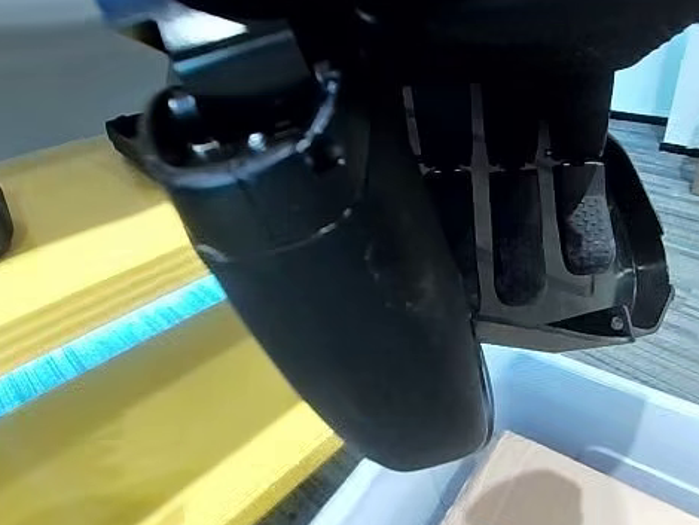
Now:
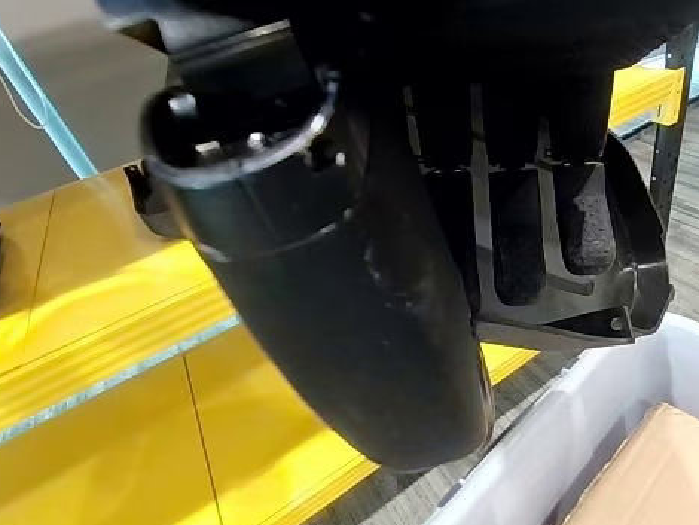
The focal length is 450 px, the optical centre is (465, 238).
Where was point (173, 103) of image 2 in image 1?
on the gripper
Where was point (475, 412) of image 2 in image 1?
on the gripper
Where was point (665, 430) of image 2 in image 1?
[507, 460]
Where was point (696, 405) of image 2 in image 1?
[536, 428]
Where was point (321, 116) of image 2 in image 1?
on the gripper
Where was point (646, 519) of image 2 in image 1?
out of view
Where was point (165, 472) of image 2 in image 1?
out of view
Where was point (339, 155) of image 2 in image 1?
on the gripper
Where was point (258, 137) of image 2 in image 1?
on the gripper
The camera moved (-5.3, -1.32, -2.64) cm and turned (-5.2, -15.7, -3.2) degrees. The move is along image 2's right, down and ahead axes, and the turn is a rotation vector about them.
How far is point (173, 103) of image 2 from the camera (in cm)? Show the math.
In image 1: it moves with the camera, so can't triangulate
Depth ≈ 5.2 cm
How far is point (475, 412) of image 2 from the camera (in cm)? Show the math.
In image 1: it moves with the camera, so can't triangulate
Depth ≈ 8.2 cm
